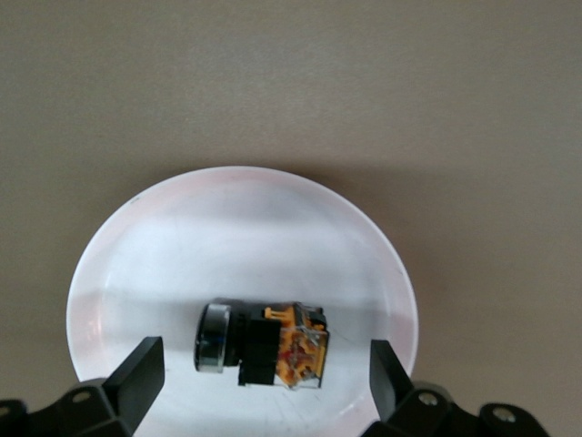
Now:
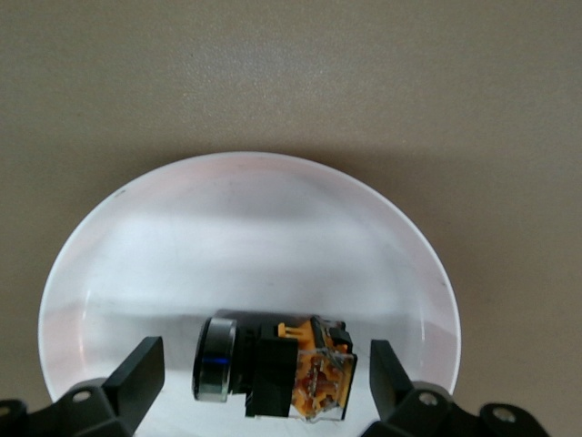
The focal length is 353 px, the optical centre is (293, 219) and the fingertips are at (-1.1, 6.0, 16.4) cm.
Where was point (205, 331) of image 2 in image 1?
[204, 315]
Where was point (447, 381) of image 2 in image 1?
[408, 358]
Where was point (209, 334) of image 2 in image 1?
[207, 317]
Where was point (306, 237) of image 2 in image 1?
[288, 236]
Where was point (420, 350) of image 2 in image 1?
[386, 332]
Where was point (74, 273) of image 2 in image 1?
[94, 268]
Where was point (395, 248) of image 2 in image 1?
[363, 245]
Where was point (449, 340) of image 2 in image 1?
[409, 323]
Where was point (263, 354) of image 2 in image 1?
[252, 332]
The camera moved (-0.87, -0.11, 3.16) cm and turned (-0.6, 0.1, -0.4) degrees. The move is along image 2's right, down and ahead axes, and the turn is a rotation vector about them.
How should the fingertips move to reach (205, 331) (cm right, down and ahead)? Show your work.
Match in image 1: (204, 315)
Lens distortion: small
Without the rotation = (204, 315) rotated by (0.6, -0.1, 0.4) degrees = (203, 310)
Shift in y = 310 - 331 = -21 px
Pixels from centre = 310 - 219 = 91 px
Depth = (focal length * move down - pixels from centre * move ahead) / shift = (353 * (-0.11) - 91 * 3.16) / (-21) = (-38.83 - 287.56) / (-21) = -326.39 / (-21) = 15.5 cm
Right of the camera = (x - centre x) * depth / focal length = (205 - 293) * 15.5 / 353 = -3.9 cm
Down from the camera = (y - centre y) * depth / focal length = (331 - 219) * 15.5 / 353 = 4.9 cm
From the fingertips = (right, down, depth) - fingertips = (-3.9, 4.9, 15.5) - (-1.1, 6.0, 16.4) = (-2.8, -1.1, -0.9) cm
Would the fingertips close on that exact spot? maybe
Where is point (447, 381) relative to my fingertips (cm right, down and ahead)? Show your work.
Match in image 1: (408, 358)
Lens distortion: small
Without the rotation = (408, 358) rotated by (0.6, -0.1, 0.4) degrees = (406, 354)
Shift in x = 406 - 447 = -41 px
Pixels from centre = 406 - 293 = 113 px
Depth = (focal length * move right - pixels from centre * move ahead) / shift = (353 * (-0.87) - 113 * 3.16) / (-41) = (-307.11 - 357.08) / (-41) = -664.19 / (-41) = 16.2 cm
Right of the camera = (x - centre x) * depth / focal length = (447 - 293) * 16.2 / 353 = 7.1 cm
Down from the camera = (y - centre y) * depth / focal length = (381 - 219) * 16.2 / 353 = 7.4 cm
From the fingertips = (right, down, depth) - fingertips = (7.1, 7.4, 16.2) - (-1.1, 6.0, 16.4) = (8.2, 1.4, -0.2) cm
Would the fingertips close on that exact spot? no
